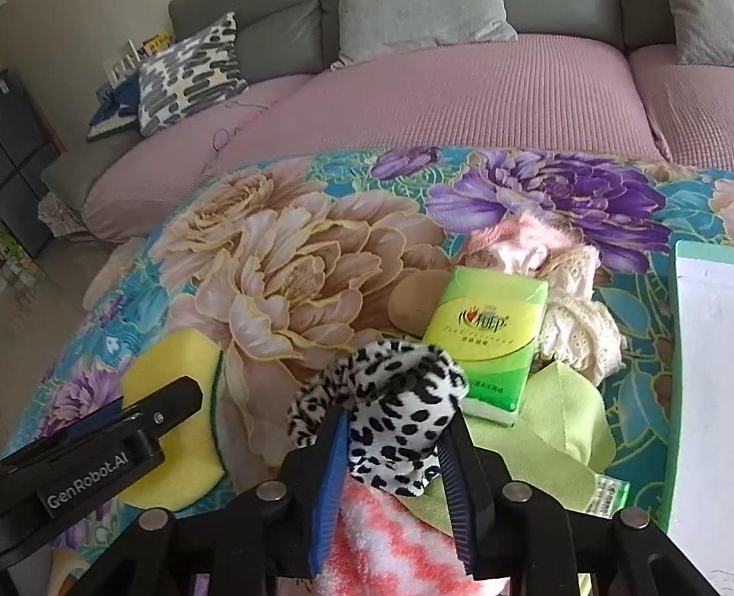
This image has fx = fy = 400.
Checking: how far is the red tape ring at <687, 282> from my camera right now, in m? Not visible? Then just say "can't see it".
can't see it
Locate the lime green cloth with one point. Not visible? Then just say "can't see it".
<562, 419>
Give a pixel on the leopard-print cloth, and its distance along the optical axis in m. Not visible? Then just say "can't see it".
<388, 380>, 0.116 metres
